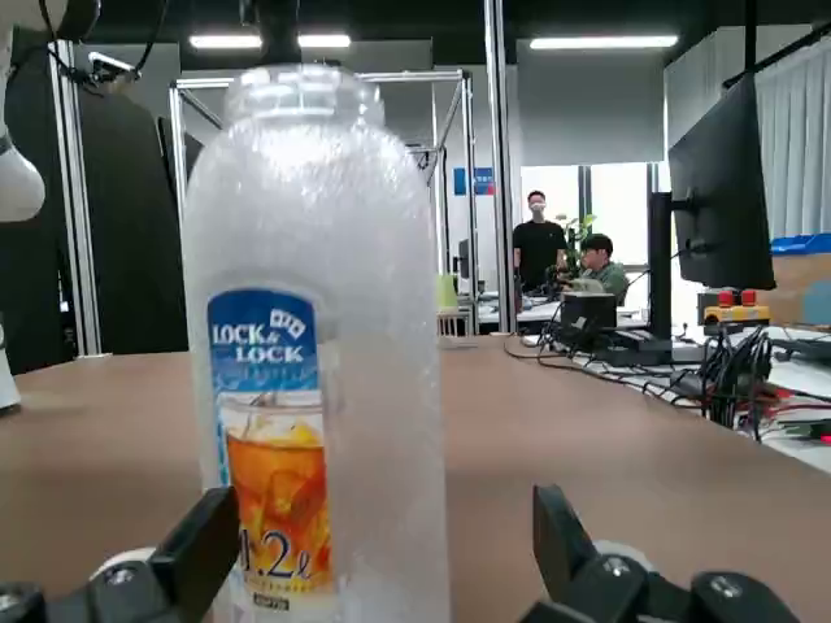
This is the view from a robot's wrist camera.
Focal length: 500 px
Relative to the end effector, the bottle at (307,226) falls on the left.
